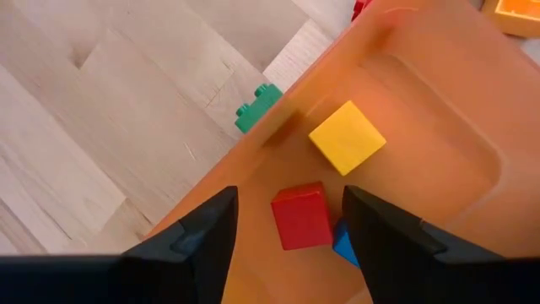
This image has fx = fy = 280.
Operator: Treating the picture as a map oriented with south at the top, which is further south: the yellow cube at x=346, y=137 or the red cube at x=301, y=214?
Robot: The yellow cube
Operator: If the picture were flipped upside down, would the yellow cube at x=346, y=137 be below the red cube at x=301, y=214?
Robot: Yes
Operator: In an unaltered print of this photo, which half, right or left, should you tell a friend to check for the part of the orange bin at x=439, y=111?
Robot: Right
